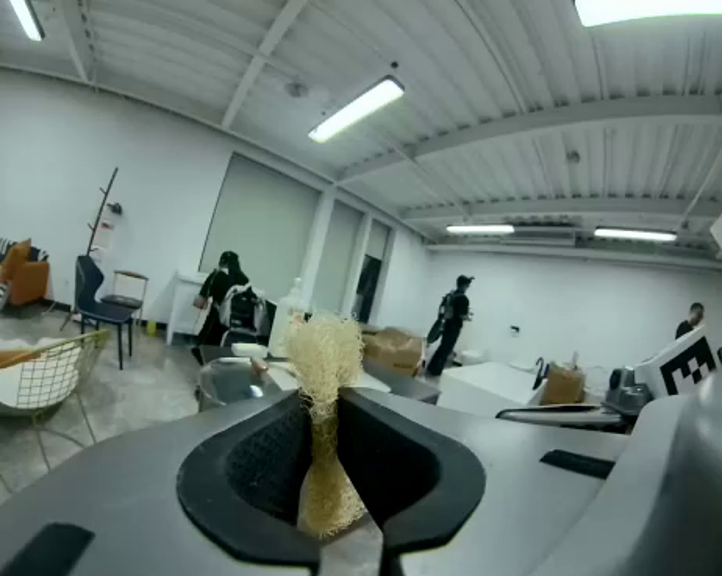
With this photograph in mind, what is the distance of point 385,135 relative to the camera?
233.9 cm

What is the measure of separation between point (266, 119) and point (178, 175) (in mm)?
1346

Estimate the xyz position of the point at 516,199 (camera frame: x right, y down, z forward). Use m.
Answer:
(2.434, -1.322, 3.273)

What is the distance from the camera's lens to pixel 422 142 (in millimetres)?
2517

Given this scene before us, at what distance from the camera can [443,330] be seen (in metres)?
3.872

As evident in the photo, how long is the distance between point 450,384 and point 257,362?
1.975 m

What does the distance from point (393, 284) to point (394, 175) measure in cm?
229.1

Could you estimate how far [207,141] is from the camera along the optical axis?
2.397 meters

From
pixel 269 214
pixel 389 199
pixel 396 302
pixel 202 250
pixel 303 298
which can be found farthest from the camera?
pixel 396 302

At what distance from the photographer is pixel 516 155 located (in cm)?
232.6

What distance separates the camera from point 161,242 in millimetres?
2233

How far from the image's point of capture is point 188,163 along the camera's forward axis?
2.292m

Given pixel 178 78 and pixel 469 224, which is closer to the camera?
pixel 178 78

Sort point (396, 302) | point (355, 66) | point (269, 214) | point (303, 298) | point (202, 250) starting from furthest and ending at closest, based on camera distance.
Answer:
1. point (396, 302)
2. point (303, 298)
3. point (269, 214)
4. point (202, 250)
5. point (355, 66)

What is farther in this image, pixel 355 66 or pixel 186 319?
pixel 186 319

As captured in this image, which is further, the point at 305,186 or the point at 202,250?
the point at 305,186

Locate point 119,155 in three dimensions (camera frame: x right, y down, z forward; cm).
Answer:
(-278.5, -156.6, 166.1)

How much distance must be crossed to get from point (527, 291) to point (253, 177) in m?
5.162

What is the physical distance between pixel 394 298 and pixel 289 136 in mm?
3676

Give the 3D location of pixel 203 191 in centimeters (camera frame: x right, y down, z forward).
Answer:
(-202.4, -127.2, 251.4)

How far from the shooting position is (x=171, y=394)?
1.342 metres

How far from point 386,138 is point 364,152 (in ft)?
2.424

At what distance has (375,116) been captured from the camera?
2.220 metres
